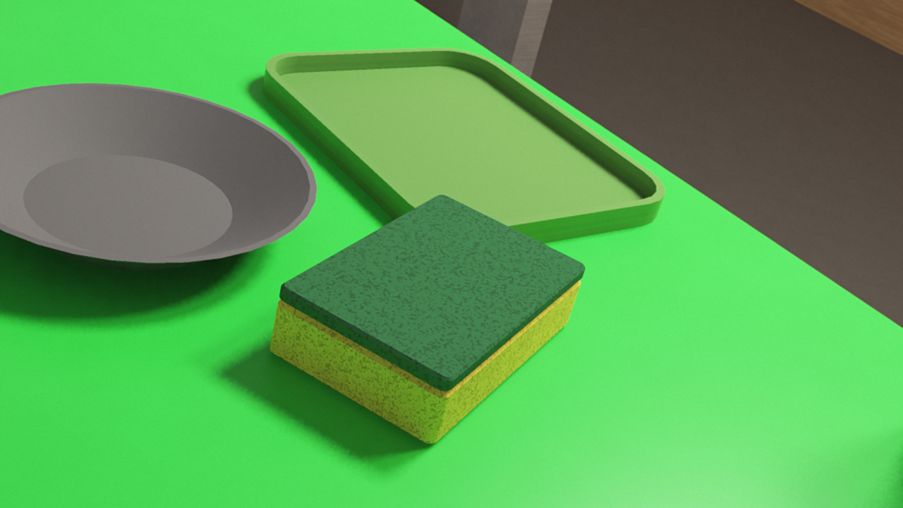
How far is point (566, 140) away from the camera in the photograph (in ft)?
2.043

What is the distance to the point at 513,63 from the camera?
2.010m

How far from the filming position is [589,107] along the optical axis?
2388 millimetres

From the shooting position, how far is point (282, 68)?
1.995 feet

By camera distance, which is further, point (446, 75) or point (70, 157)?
point (446, 75)

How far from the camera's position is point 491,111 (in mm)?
634

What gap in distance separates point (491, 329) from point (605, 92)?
2.153 metres

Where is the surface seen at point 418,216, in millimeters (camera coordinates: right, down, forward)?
(-13, -15, 453)

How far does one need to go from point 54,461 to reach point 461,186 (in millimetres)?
261

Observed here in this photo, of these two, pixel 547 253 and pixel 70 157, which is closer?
pixel 547 253

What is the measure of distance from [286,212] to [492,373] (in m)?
0.115

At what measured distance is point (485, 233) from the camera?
1.489 ft

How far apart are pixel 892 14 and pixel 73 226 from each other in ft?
10.899

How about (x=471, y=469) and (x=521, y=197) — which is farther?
(x=521, y=197)

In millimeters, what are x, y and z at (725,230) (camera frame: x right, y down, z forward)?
(141, -12, 578)

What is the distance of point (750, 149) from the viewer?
2395 mm

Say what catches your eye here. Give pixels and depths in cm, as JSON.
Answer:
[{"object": "tray", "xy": [461, 140], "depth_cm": 59.1}, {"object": "sponge", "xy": [426, 314], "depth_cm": 39.4}]

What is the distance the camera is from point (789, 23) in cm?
334.4
